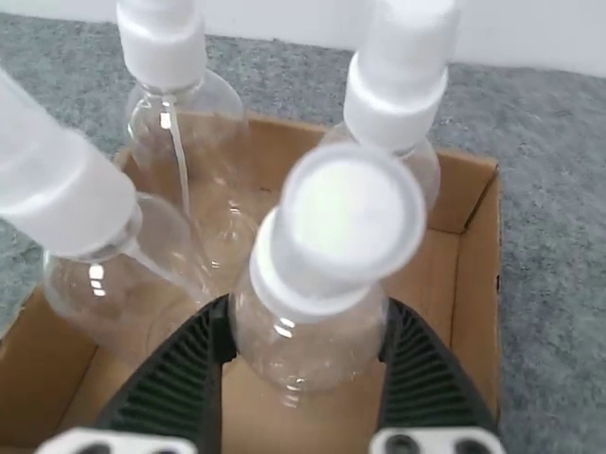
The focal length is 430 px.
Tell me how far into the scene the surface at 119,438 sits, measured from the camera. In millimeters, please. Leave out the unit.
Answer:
69
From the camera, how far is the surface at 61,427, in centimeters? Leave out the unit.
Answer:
17.1
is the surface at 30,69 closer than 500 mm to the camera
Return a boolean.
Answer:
True
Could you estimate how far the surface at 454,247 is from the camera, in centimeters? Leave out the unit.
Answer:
22.2
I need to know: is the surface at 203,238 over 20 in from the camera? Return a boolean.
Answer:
False
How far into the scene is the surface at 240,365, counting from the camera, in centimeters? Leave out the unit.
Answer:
18.8
